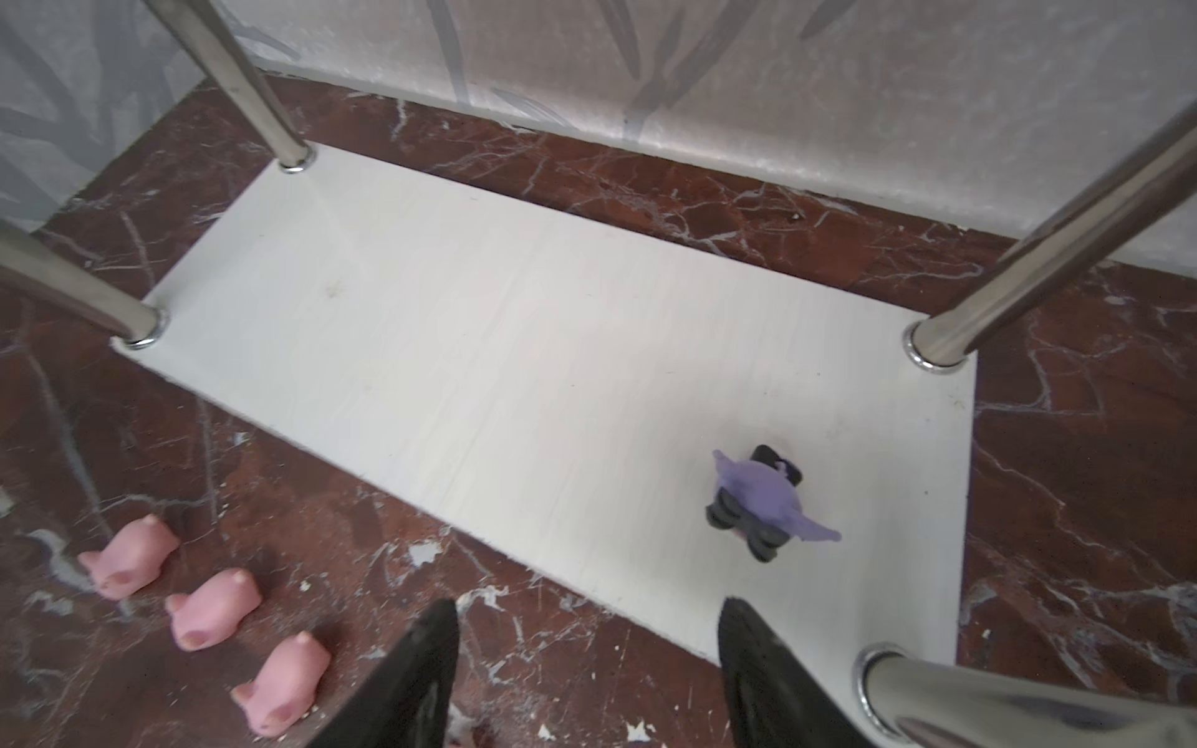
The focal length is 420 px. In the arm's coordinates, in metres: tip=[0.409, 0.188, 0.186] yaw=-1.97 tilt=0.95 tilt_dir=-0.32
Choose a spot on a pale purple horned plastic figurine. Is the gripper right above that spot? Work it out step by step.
Pale purple horned plastic figurine: at (754, 505)
Where the gripper would land: (609, 615)
Gap right in the picture ≈ 0.063 m
Gap up in the picture ≈ 0.036 m
Picture right, in the arm's axes = (cos(yaw), sin(yaw)) = (cos(-1.97), sin(-1.97)) = (-0.389, -0.921)
Picture up, in the arm's axes = (-sin(yaw), cos(yaw)) = (0.921, -0.389)
Move = gap right × picture right + gap up × picture up = 0.063 × (-0.389, -0.921) + 0.036 × (0.921, -0.389) = (0.009, -0.072) m
New position = tip + move = (0.409, 0.188) + (0.009, -0.072) = (0.418, 0.116) m
Length of the move = √(0.009² + (-0.072)²) = 0.073 m
Lined up (within 0.02 m)? 0.073 ≥ 0.02, so no
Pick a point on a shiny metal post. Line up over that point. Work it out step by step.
Shiny metal post: at (1074, 240)
Where the gripper would land: (609, 615)
Gap right in the picture ≈ 0.179 m
Gap up in the picture ≈ 0.113 m
Picture right, in the arm's axes = (cos(yaw), sin(yaw)) = (cos(-1.97), sin(-1.97)) = (-0.389, -0.921)
Picture up, in the arm's axes = (-sin(yaw), cos(yaw)) = (0.921, -0.389)
Move = gap right × picture right + gap up × picture up = 0.179 × (-0.389, -0.921) + 0.113 × (0.921, -0.389) = (0.034, -0.209) m
New position = tip + move = (0.409, 0.188) + (0.034, -0.209) = (0.443, -0.021) m
Length of the move = √(0.034² + (-0.209)²) = 0.212 m
Lined up before the move (within 0.02 m)? 0.212 ≥ 0.02, so no
